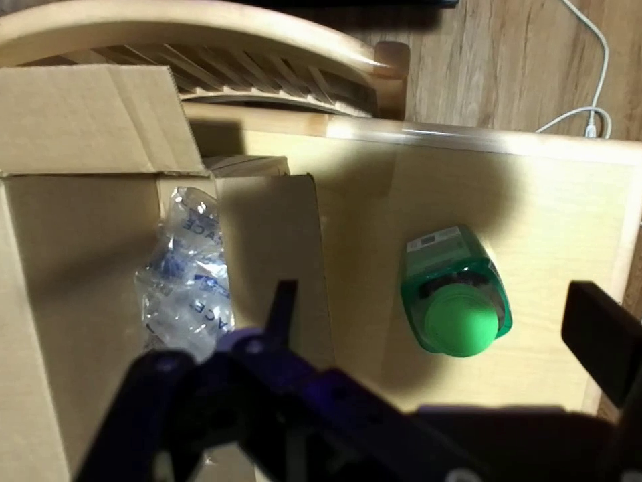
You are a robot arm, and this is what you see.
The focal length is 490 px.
which one closer to camera, the spot at <581, 37> or the spot at <443, 152>? Return JSON.
=> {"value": "spot at <443, 152>"}
What's the distance to the spot at <595, 235> from the camera position (cm)? Return JSON.
=> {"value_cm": 55.0}
Compute the depth of the spot at <45, 324> in camera coordinates. In cm, please. Return JSON.
=> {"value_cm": 41.0}
